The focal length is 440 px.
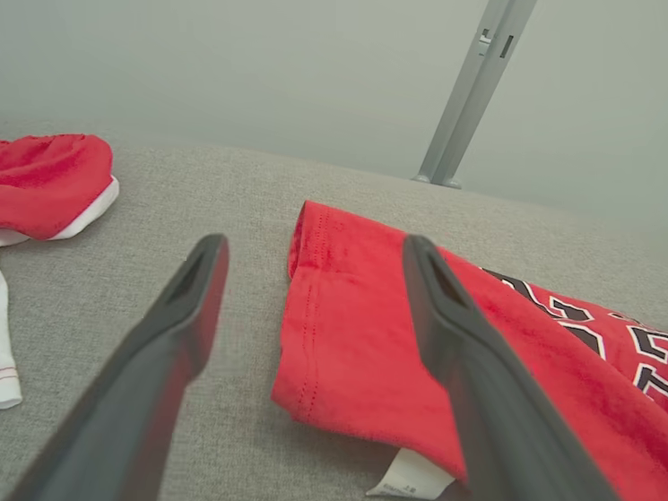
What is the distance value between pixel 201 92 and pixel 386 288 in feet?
1.835

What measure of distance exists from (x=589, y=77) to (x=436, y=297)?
832 mm

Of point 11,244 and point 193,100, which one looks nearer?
point 11,244

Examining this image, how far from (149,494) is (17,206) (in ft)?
0.806

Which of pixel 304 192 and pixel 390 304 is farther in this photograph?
pixel 304 192

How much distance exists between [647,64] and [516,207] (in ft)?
1.577

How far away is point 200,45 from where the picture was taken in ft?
2.116

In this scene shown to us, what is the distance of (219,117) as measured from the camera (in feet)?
2.362

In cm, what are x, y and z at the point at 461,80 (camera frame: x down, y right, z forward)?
(-28.4, 21.1, 72.5)

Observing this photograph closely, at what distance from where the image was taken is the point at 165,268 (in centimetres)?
27.1

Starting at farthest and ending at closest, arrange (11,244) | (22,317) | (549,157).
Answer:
(549,157)
(11,244)
(22,317)

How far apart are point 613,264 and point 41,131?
1.839 ft

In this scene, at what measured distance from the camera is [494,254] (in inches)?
15.36

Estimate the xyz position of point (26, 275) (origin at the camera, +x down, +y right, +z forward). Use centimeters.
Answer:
(1.5, -17.9, 24.0)

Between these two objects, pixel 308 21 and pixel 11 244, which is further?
pixel 308 21

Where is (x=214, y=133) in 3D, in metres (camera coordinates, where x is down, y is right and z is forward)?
(-0.204, -0.206, 0.734)

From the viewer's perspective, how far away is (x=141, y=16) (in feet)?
2.003

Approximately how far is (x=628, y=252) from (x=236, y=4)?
0.600m

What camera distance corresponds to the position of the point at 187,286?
3.35 inches

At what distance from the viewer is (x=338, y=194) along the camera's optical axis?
0.409 m

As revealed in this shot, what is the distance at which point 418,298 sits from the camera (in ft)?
0.313

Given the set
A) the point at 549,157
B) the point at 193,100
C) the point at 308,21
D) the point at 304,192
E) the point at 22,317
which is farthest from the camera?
the point at 549,157

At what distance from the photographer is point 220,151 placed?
1.415ft
